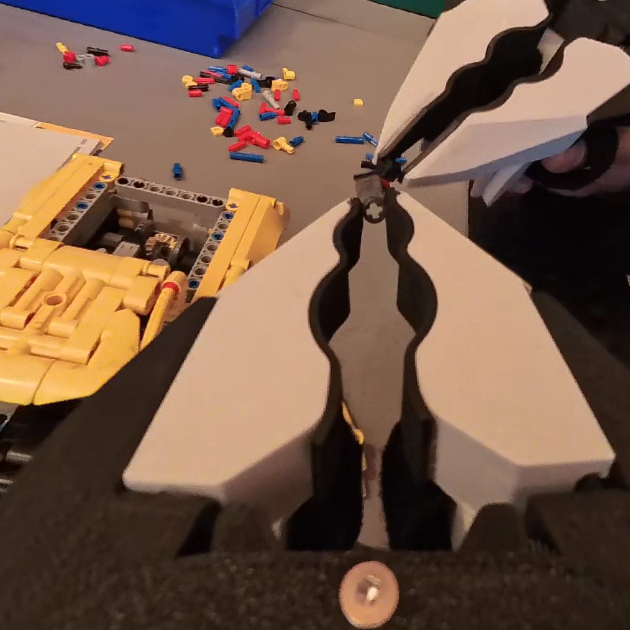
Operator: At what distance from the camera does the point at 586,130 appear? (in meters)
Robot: approximately 0.147 meters
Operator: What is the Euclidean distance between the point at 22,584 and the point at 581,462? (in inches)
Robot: approximately 2.6 inches
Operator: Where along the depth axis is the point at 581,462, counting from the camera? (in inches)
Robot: approximately 2.6 inches
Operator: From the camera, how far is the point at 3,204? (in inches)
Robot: approximately 11.9 inches
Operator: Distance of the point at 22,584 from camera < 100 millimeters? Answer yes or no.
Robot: yes
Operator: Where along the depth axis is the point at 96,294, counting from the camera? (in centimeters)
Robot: approximately 19.0 centimeters
